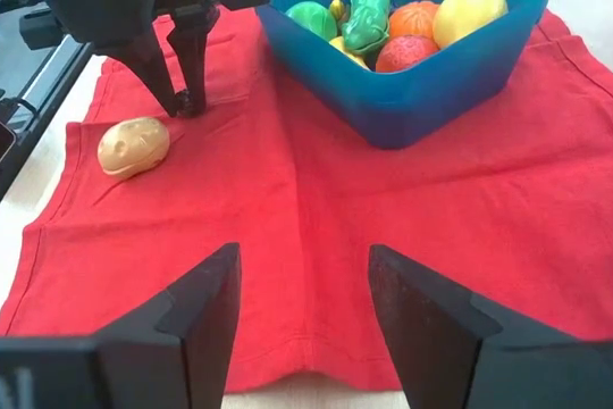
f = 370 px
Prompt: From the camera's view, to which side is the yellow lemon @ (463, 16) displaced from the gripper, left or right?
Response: right

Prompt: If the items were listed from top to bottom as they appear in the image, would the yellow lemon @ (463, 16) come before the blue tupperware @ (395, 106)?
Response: yes

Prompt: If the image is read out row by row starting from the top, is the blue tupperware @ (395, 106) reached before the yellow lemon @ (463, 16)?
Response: no

